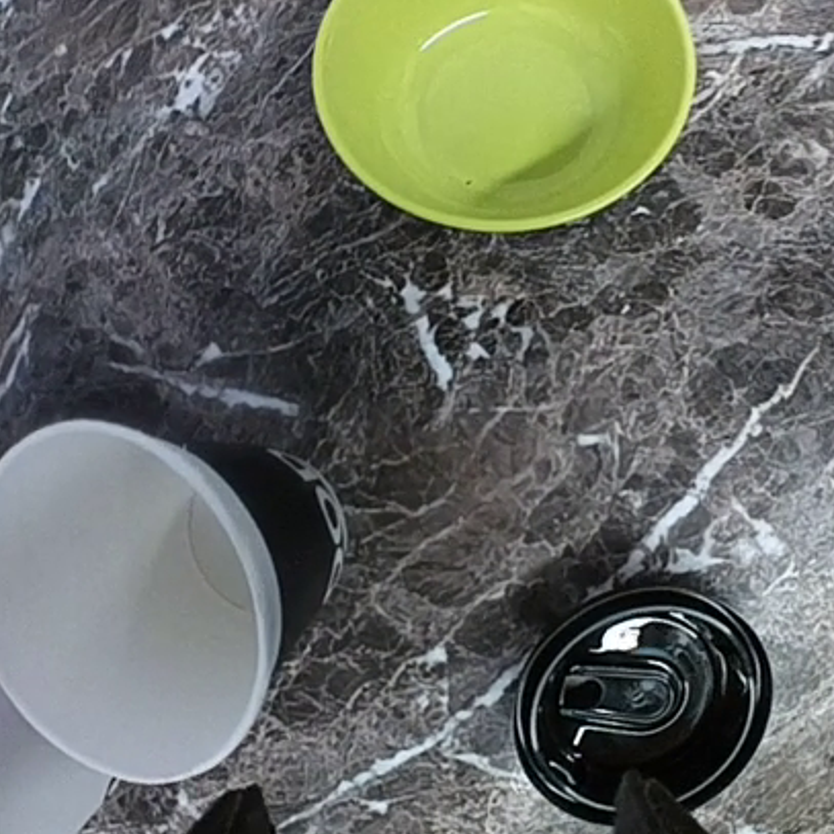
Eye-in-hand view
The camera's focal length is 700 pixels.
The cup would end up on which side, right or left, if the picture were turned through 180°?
right
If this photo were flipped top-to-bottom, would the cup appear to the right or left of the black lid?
left
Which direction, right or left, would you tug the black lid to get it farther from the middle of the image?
right
